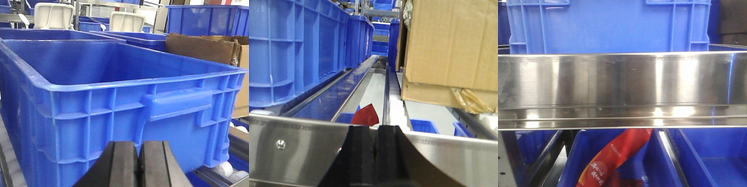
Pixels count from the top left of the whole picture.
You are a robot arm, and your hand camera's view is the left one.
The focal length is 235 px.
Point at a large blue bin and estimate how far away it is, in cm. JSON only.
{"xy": [115, 85], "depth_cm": 23.4}
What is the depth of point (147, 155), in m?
0.096
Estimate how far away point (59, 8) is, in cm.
221.6
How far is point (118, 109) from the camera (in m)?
0.244
